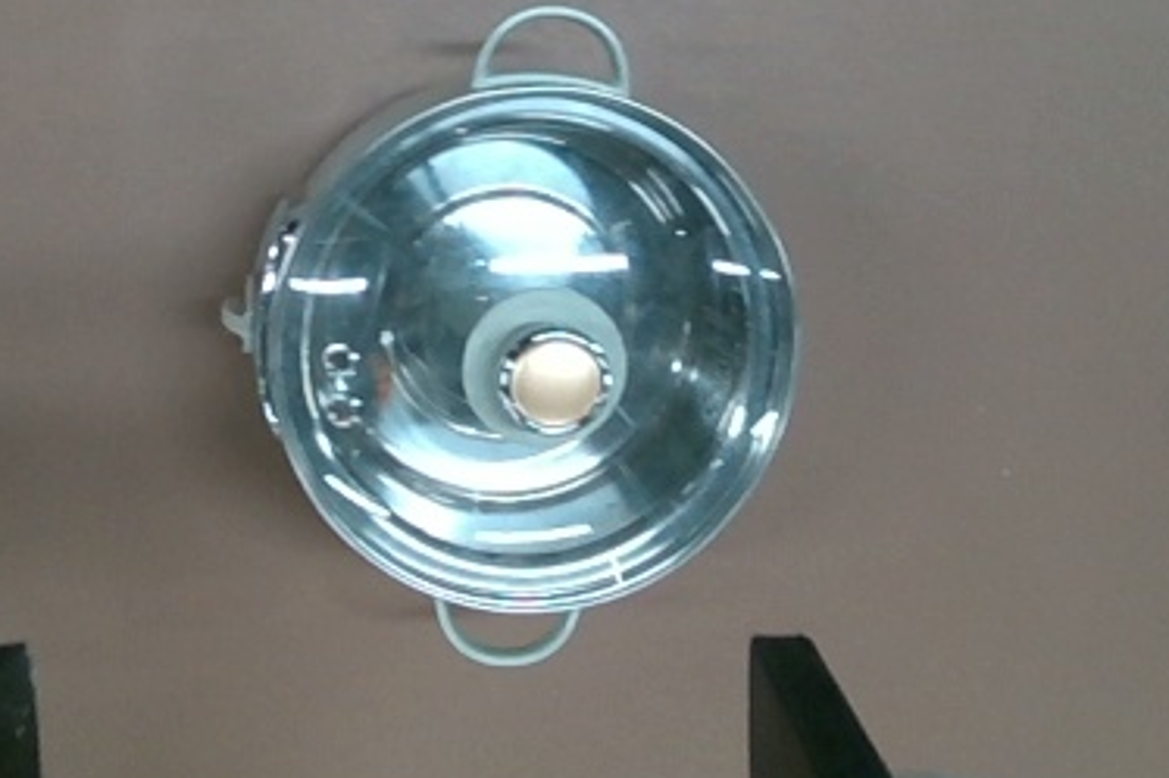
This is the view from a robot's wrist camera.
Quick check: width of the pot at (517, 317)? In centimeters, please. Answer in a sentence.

In reality, the pot at (517, 317) is 24.1 centimeters wide.

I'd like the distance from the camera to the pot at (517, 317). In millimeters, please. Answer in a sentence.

Seen from the camera, the pot at (517, 317) lies at a depth of 513 millimeters.

